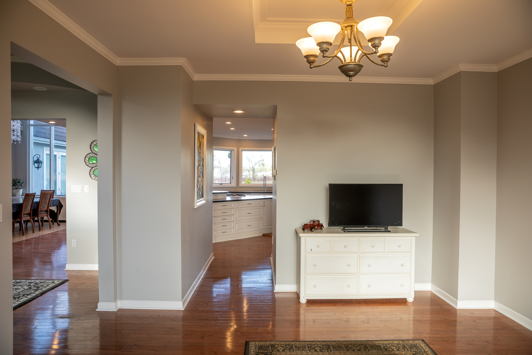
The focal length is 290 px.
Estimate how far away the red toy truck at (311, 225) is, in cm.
341.0
